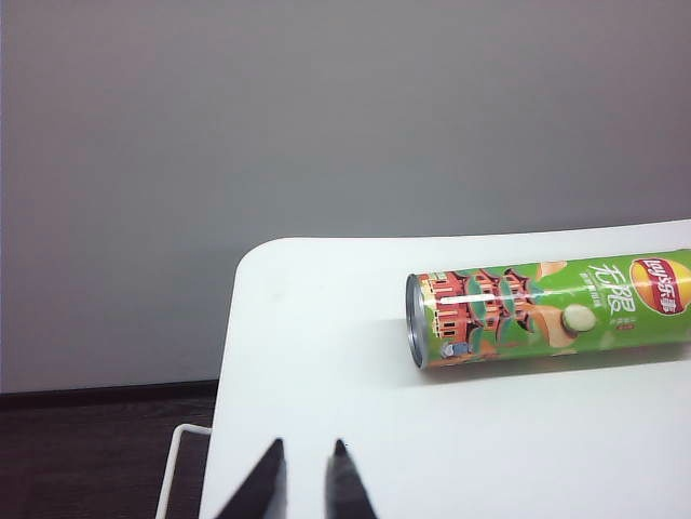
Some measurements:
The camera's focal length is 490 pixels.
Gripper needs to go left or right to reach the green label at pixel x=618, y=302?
Right.
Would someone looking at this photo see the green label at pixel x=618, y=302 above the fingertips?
Yes.
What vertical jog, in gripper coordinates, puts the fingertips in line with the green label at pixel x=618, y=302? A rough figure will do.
Down by 10 centimeters.
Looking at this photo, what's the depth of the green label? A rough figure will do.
32 centimeters.
